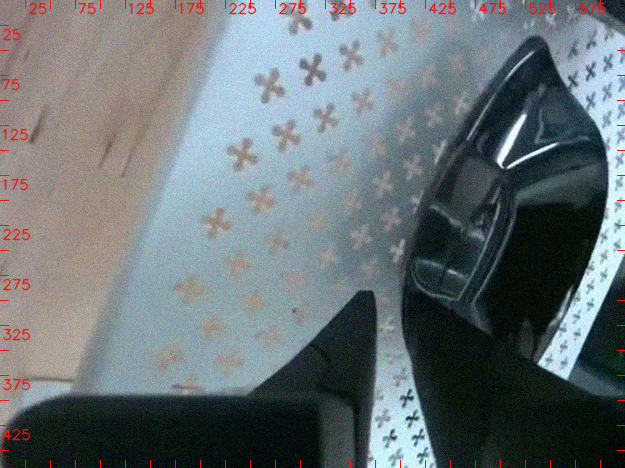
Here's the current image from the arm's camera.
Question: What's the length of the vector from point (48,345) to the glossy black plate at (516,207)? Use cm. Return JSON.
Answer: {"value_cm": 22.1}

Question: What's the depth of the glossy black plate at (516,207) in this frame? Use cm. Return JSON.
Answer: {"value_cm": 12.1}

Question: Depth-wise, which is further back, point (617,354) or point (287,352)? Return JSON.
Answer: {"value": "point (617,354)"}

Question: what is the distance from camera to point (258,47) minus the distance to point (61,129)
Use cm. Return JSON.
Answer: {"value_cm": -10.6}

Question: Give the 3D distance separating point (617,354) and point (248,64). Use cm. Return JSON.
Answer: {"value_cm": 284.7}

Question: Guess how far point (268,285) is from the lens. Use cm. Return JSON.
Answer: {"value_cm": 10.7}

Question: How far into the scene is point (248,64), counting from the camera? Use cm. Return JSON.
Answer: {"value_cm": 8.9}

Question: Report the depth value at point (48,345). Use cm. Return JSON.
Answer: {"value_cm": 21.7}

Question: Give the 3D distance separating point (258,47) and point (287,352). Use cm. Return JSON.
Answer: {"value_cm": 7.6}

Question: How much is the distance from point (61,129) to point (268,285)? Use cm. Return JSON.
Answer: {"value_cm": 14.5}

